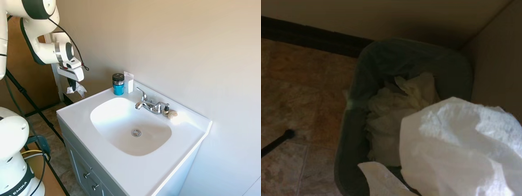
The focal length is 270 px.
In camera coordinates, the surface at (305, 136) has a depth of 4.1 feet.
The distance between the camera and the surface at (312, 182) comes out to 4.0 feet.
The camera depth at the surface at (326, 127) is 4.1 feet.
